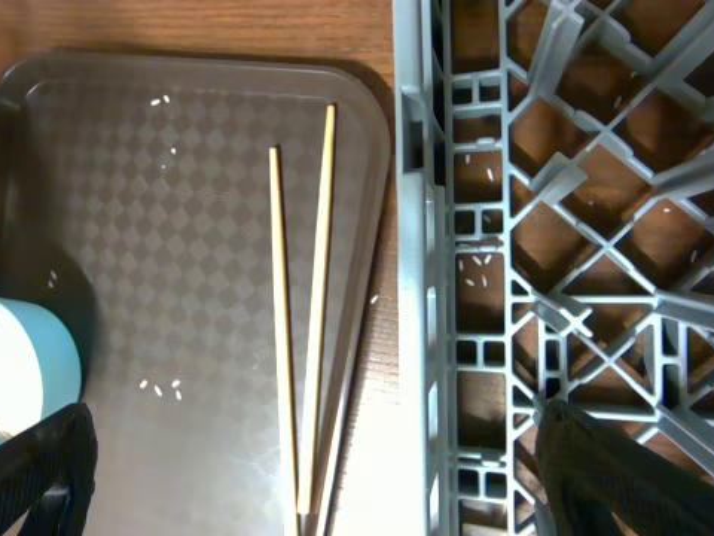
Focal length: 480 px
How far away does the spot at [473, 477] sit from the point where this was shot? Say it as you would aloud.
Two hundred fifty-five millimetres
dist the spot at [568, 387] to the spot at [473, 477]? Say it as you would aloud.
Sixty-seven millimetres
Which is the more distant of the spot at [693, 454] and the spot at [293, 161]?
The spot at [293, 161]
